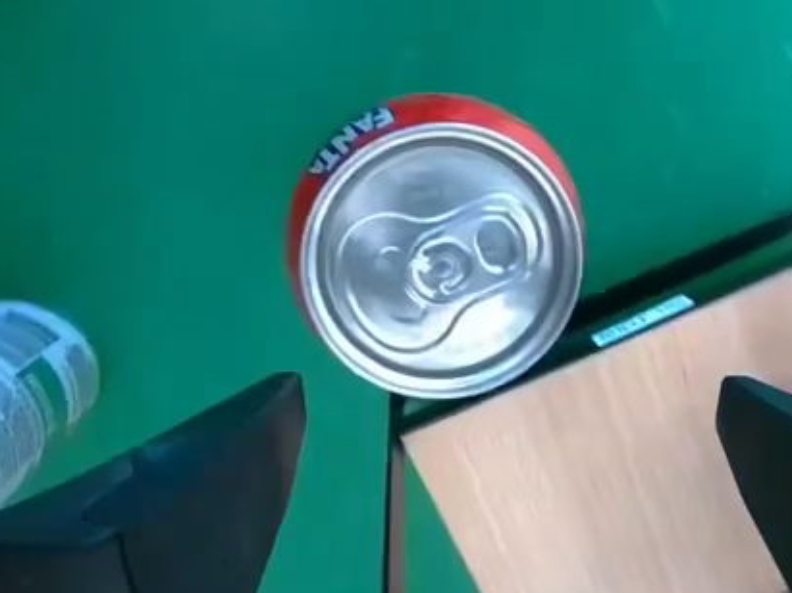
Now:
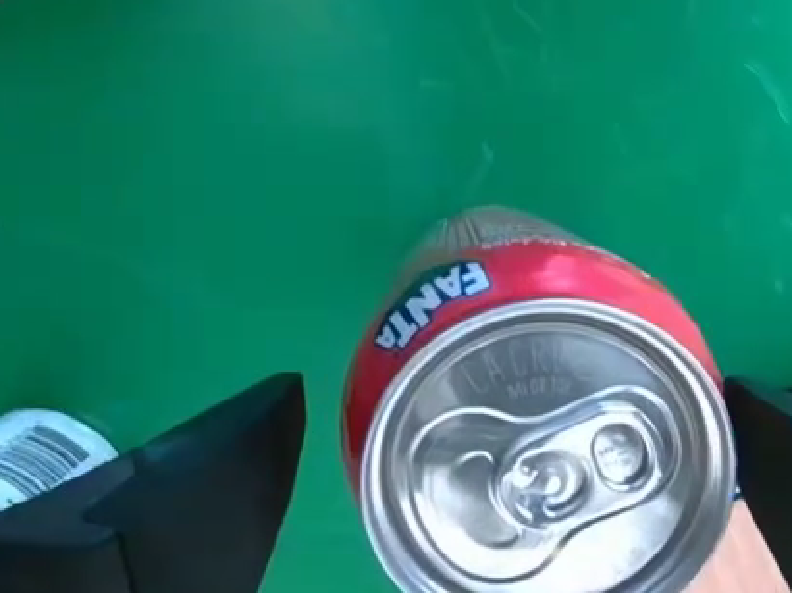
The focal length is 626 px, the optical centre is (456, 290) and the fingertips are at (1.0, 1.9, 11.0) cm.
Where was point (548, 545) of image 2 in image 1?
[446, 319]
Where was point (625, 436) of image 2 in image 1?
[499, 229]
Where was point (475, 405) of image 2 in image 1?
[387, 211]
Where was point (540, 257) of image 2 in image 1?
[434, 101]
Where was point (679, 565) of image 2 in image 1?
[543, 330]
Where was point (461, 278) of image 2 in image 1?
[373, 118]
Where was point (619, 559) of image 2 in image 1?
[501, 330]
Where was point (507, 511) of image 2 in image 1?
[414, 291]
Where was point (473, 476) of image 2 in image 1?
[386, 266]
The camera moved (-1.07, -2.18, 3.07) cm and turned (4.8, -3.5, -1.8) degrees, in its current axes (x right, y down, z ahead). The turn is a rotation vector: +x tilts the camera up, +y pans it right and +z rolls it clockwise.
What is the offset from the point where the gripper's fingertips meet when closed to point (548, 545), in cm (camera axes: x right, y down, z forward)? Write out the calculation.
Same point in image 1: (446, 319)
Lens distortion: small
Without the rotation = (446, 319) rotated by (-4.8, 3.5, 1.8) degrees = (483, 372)
Disparity in y = 372 - 545 = -173 px
Pixels from centre = 372 - 290 = 82 px
Depth = (focal length · move down - pixels from centre · move ahead) / disparity = (626 · (-2.18) - 82 · 3.07) / (-173) = (-1364.68 - 251.74) / (-173) = -1616.42 / (-173) = 9.3 cm
Right of the camera = (x - centre x) · depth / focal length = (548 - 456) · 9.3 / 626 = 1.4 cm
Down from the camera = (y - centre y) · depth / focal length = (545 - 290) · 9.3 / 626 = 3.8 cm
From the fingertips = (right, down, depth) - fingertips = (1.4, 3.8, 9.3) - (1.0, 1.9, 11.0) = (0.4, 1.9, -1.7) cm
Is that point where the fingertips would close? maybe
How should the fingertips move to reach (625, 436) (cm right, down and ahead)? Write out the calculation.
Same point in image 1: (499, 229)
Lens distortion: small
Without the rotation = (499, 229) rotated by (-4.8, 3.5, 1.8) degrees = (538, 283)
Disparity in y = 283 - 436 = -153 px
Pixels from centre = 283 - 290 = -7 px
Depth = (focal length · move down - pixels from centre · move ahead) / disparity = (626 · (-2.18) - (-7) · 3.07) / (-153) = (-1364.68 - (-21.49)) / (-153) = -1343.19 / (-153) = 8.8 cm
Right of the camera = (x - centre x) · depth / focal length = (625 - 456) · 8.8 / 626 = 2.4 cm
Down from the camera = (y - centre y) · depth / focal length = (436 - 290) · 8.8 / 626 = 2.1 cm
From the fingertips = (right, down, depth) - fingertips = (2.4, 2.1, 8.8) - (1.0, 1.9, 11.0) = (1.4, 0.2, -2.2) cm
Is that point where the fingertips would close? yes
